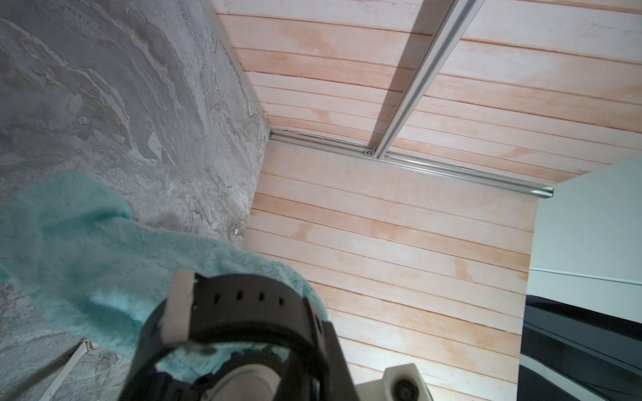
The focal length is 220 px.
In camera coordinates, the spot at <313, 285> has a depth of 73.9cm.
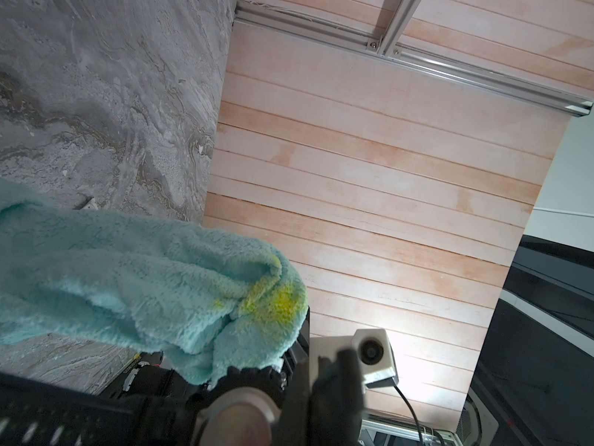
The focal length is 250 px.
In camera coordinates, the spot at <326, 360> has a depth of 9.3cm.
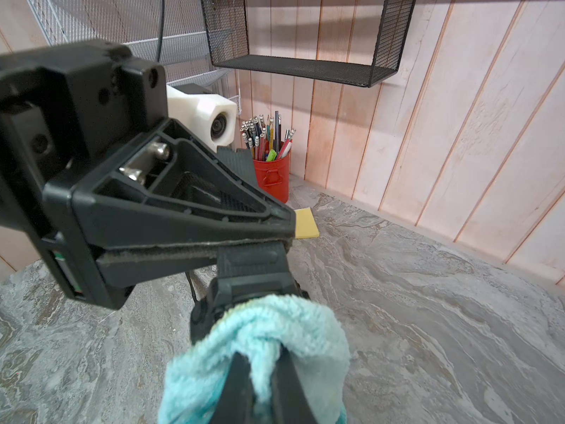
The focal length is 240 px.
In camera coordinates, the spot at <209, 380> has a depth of 7.9cm.
